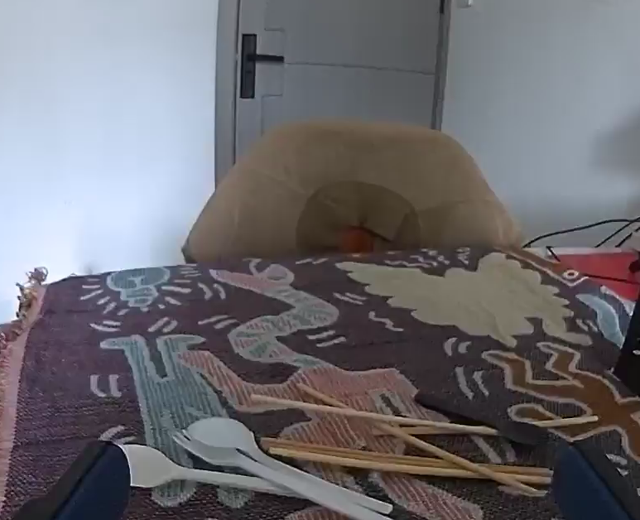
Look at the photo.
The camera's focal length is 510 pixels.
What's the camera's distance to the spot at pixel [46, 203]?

Roughly 158.4 cm from the viewpoint.

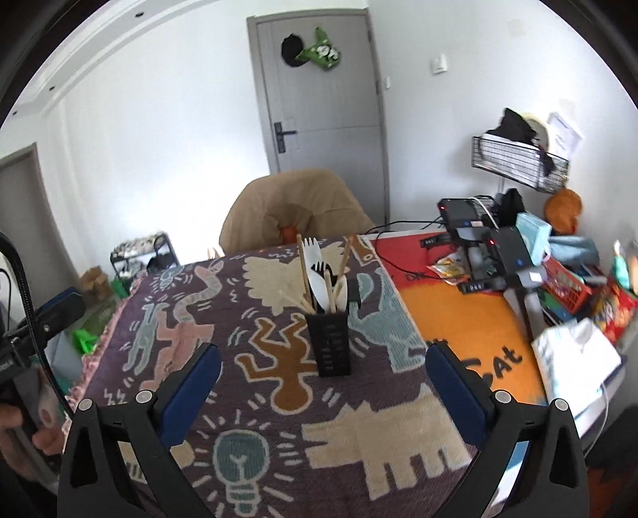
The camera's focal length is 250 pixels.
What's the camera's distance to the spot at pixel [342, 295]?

Roughly 24.2 cm from the viewpoint.

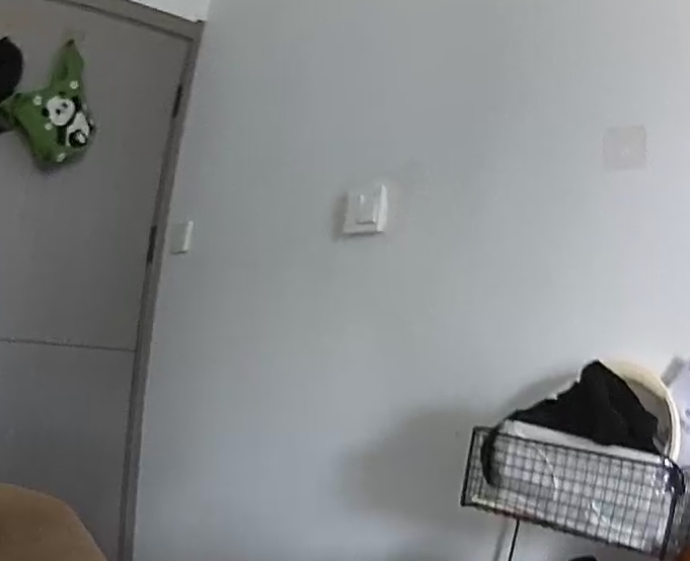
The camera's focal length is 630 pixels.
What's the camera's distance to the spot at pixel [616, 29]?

Roughly 77.6 cm from the viewpoint.

